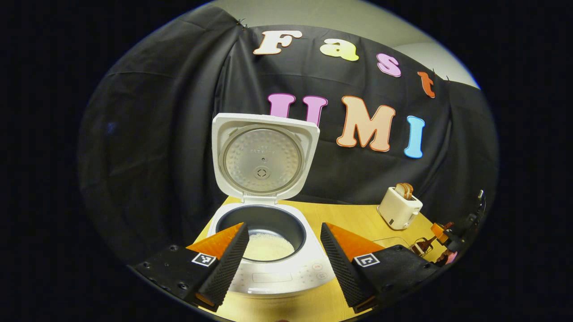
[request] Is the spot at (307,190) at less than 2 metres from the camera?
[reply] Yep.
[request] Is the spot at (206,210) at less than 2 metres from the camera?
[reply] Yep.
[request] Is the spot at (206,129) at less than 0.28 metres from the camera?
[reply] Nope.
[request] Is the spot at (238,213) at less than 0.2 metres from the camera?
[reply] Nope.
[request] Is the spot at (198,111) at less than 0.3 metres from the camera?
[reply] Nope.
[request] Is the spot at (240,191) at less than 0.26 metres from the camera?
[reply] Nope.
